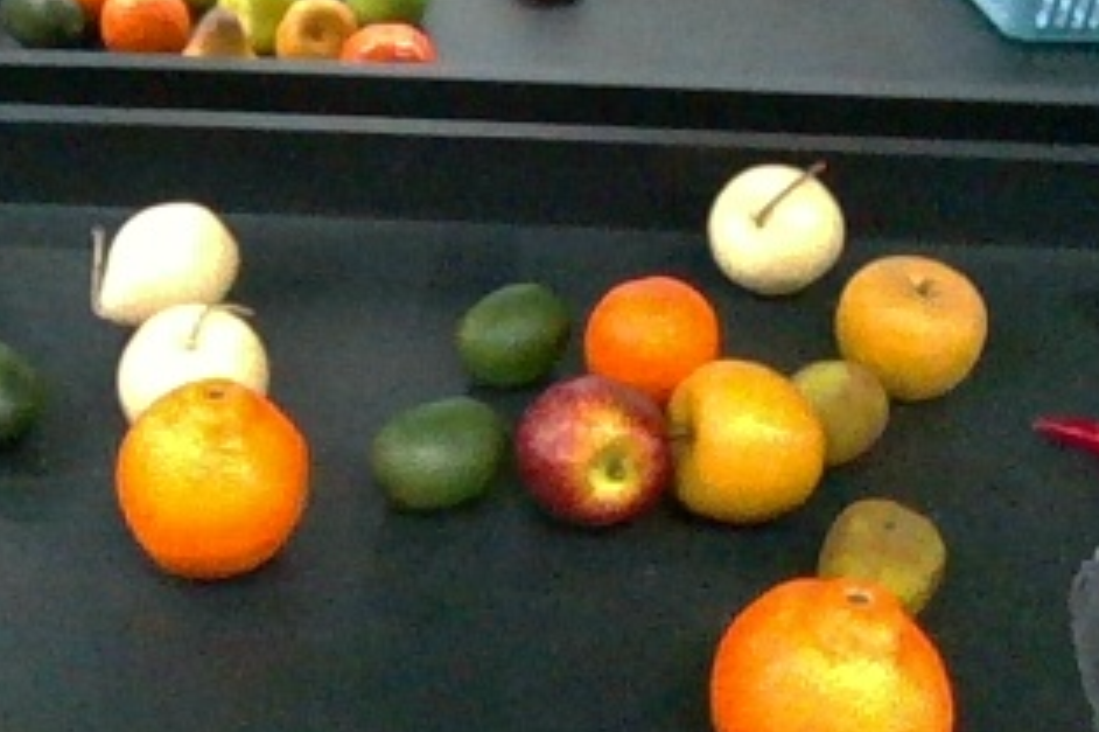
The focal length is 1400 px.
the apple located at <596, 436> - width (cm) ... 8.2
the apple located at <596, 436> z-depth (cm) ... 73.9
